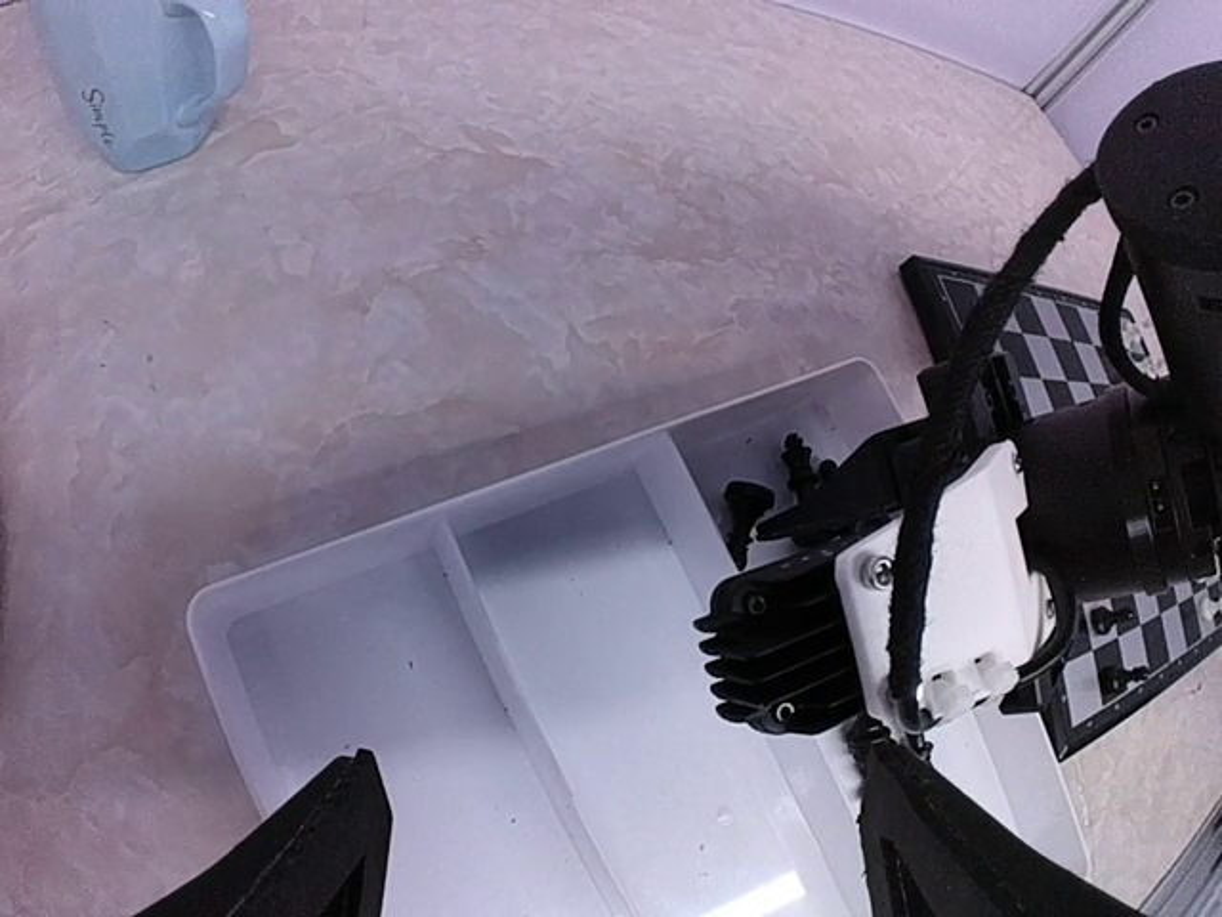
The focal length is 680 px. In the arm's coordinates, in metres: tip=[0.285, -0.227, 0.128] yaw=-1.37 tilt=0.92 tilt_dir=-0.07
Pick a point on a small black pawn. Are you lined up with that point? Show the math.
Small black pawn: pixel (749, 501)
Spot straight below the gripper: (497, 766)
Gap right in the picture ≈ 0.095 m
Gap up in the picture ≈ 0.098 m
Picture right, in the arm's axes = (cos(yaw), sin(yaw)) = (cos(-1.37), sin(-1.37)) = (0.199, -0.980)
Picture up, in the arm's axes = (-sin(yaw), cos(yaw)) = (0.980, 0.199)
Move = gap right × picture right + gap up × picture up = 0.095 × (0.199, -0.980) + 0.098 × (0.980, 0.199) = (0.115, -0.074) m
Goal = tip + move = (0.285, -0.227) + (0.115, -0.074) = (0.400, -0.301) m
Length of the move = √(0.115² + (-0.074)²) = 0.137 m
Lined up (within 0.02 m)? 0.137 ≥ 0.02, so no
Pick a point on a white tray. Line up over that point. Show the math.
White tray: pixel (499, 639)
Spot straight below the gripper: (497, 766)
Gap right in the picture ≈ 0.000 m
Gap up in the picture ≈ 0.042 m
Picture right, in the arm's axes = (cos(yaw), sin(yaw)) = (cos(-1.37), sin(-1.37)) = (0.199, -0.980)
Picture up, in the arm's axes = (-sin(yaw), cos(yaw)) = (0.980, 0.199)
Move = gap right × picture right + gap up × picture up = 0.000 × (0.199, -0.980) + 0.042 × (0.980, 0.199) = (0.041, 0.008) m
Goal = tip + move = (0.285, -0.227) + (0.041, 0.008) = (0.326, -0.219) m
Length of the move = √(0.041² + 0.008²) = 0.042 m
Lined up already (within 0.02 m)? 0.042 ≥ 0.02, so no
